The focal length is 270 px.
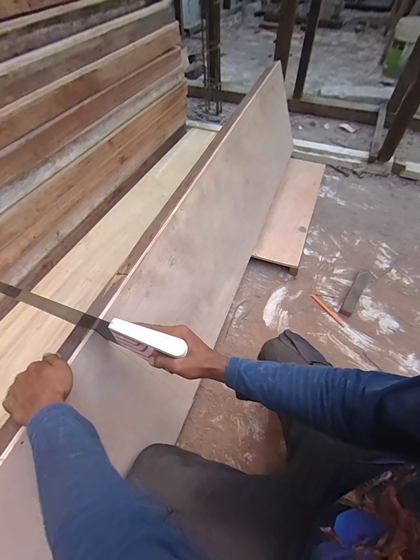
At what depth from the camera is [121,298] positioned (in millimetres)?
540

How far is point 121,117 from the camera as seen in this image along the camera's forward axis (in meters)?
1.143

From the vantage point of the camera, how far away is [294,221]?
48.58 inches

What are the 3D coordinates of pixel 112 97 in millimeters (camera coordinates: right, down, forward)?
(-376, -704, 1077)

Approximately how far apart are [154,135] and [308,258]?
3.256ft

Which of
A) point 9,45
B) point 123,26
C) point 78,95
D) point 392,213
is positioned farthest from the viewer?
point 392,213

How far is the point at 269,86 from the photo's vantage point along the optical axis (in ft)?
3.743

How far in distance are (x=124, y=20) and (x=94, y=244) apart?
0.856 meters

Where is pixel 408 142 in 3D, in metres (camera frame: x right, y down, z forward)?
(1.303, -0.898, 1.770)

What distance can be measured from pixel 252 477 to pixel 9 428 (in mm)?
425

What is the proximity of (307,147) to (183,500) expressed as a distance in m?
1.756

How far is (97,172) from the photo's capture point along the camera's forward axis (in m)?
1.109

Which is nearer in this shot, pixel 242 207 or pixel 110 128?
pixel 242 207

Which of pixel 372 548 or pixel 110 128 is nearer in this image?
pixel 372 548

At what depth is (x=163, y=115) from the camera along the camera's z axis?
1.433 m

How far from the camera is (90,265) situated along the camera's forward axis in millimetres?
1005

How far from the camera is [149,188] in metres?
1.298

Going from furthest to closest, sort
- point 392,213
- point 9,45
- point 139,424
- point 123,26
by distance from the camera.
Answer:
point 392,213 → point 123,26 → point 9,45 → point 139,424

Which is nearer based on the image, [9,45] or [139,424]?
[139,424]

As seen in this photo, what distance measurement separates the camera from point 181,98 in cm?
156.6

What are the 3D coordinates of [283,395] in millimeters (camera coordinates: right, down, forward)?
(109, 172, 386)

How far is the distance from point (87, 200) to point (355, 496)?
1.188 m

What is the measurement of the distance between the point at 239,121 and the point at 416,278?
35.93 inches
